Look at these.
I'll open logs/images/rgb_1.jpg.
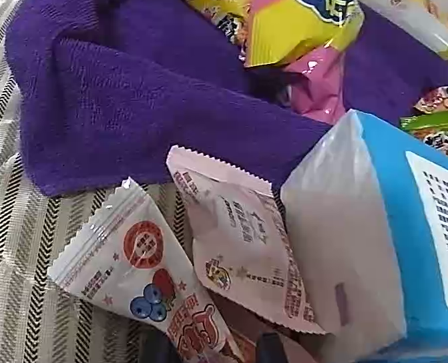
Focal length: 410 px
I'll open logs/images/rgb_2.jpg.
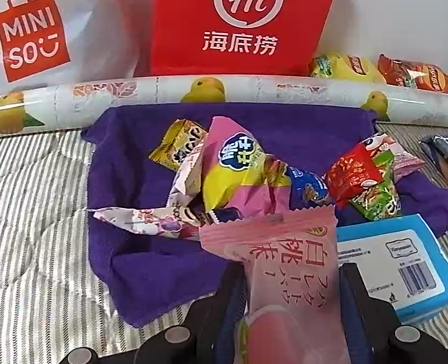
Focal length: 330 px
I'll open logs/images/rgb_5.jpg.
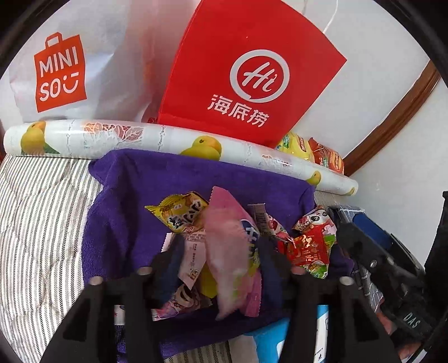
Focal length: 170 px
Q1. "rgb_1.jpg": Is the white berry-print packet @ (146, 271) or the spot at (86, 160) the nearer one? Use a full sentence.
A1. Measured from the camera, the closer of the white berry-print packet @ (146, 271) and the spot at (86, 160) is the white berry-print packet @ (146, 271).

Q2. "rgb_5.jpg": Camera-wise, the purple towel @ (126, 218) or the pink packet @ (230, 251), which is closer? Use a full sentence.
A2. In the comparison between the purple towel @ (126, 218) and the pink packet @ (230, 251), the closer to the camera is the pink packet.

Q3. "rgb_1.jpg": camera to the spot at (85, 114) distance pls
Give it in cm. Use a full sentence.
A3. The spot at (85, 114) appears at a camera distance of 13.1 cm.

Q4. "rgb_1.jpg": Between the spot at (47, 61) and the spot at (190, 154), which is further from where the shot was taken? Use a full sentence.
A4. Between the spot at (190, 154) and the spot at (47, 61), the one lying at greater depth is the spot at (190, 154).

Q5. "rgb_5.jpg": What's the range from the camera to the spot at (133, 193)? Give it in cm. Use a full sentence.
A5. The spot at (133, 193) sits 18.0 cm from the camera.

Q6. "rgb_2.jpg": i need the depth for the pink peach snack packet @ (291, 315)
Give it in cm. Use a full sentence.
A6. The camera sees the pink peach snack packet @ (291, 315) at a depth of 10.5 cm.

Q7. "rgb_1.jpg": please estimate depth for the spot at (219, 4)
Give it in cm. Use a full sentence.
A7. The distance between the camera and the spot at (219, 4) comes out to 22.6 cm.

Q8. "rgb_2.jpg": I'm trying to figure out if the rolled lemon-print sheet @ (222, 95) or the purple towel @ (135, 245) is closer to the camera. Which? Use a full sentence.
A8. Comparing the rolled lemon-print sheet @ (222, 95) and the purple towel @ (135, 245), the smaller distance from the camera belongs to the purple towel.

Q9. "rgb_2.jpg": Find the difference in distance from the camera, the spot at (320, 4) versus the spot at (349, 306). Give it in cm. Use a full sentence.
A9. The depth of the spot at (320, 4) minus the depth of the spot at (349, 306) comes out to 28.1 cm.

